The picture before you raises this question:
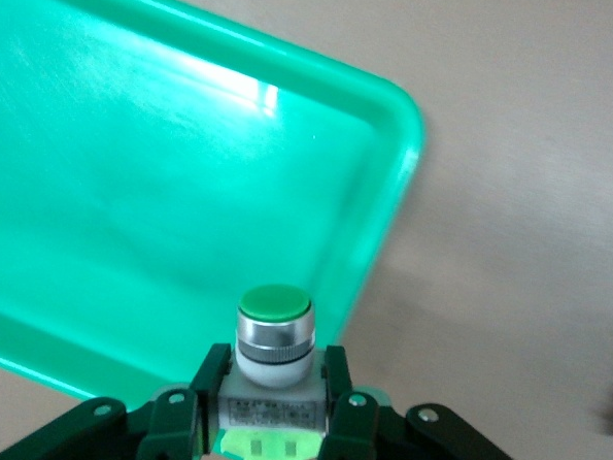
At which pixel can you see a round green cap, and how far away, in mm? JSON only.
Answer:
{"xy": [275, 302], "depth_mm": 144}

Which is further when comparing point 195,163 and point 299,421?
point 195,163

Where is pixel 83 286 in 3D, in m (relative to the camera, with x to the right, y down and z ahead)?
(-0.152, 0.038, 0.268)

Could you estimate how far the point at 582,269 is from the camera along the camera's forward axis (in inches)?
9.38

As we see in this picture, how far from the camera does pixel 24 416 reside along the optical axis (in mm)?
301

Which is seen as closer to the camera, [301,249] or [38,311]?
[301,249]

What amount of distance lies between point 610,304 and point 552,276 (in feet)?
0.131

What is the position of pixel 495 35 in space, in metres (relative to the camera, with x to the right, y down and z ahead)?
(0.099, -0.102, 0.210)

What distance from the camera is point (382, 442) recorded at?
106 mm

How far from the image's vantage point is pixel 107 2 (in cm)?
20.6

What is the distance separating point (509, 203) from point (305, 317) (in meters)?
0.156

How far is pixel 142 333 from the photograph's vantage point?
0.897 feet

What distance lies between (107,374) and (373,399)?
0.228 meters

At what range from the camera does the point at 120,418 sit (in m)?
0.107

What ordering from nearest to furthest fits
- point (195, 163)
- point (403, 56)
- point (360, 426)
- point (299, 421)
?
point (360, 426) → point (299, 421) → point (403, 56) → point (195, 163)

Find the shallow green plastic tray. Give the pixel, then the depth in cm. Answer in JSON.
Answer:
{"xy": [123, 188], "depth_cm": 24.7}

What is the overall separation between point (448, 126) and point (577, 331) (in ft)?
0.502

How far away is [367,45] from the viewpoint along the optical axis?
0.216 meters

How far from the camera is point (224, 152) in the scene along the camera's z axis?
23.6 cm
